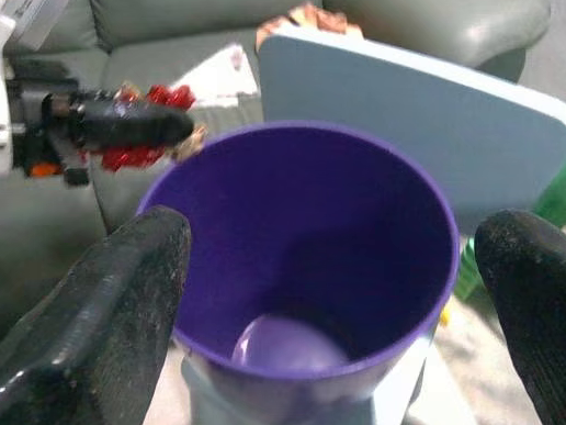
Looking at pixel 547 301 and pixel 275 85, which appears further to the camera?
pixel 275 85

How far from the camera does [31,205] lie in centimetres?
66.1

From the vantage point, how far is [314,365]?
609mm

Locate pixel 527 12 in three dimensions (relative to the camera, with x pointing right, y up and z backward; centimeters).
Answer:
(42.2, 34.6, -74.2)

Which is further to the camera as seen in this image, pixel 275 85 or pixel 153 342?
pixel 275 85

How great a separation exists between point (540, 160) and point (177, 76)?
0.64 meters

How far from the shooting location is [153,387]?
83mm

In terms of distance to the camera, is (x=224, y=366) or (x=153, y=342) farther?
(x=224, y=366)

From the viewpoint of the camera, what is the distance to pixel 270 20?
999mm

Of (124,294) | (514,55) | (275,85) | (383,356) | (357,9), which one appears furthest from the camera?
(357,9)

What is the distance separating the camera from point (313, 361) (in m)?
0.61

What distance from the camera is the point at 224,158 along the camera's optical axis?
46.6 cm

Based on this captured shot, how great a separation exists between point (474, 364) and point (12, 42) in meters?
0.94

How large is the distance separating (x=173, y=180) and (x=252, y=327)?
11.56 inches

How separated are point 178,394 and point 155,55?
0.68 m

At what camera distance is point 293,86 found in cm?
54.7

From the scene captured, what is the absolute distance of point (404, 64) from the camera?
46.0 centimetres

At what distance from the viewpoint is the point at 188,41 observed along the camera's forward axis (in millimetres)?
953

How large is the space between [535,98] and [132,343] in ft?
1.51

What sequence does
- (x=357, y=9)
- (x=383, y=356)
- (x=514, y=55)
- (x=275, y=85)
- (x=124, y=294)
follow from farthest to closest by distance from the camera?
(x=357, y=9) > (x=514, y=55) > (x=275, y=85) > (x=383, y=356) > (x=124, y=294)

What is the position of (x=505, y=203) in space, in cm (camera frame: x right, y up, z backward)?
(24.8, 1.0, -48.6)

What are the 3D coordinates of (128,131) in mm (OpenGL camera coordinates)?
(-95, 50, -279)
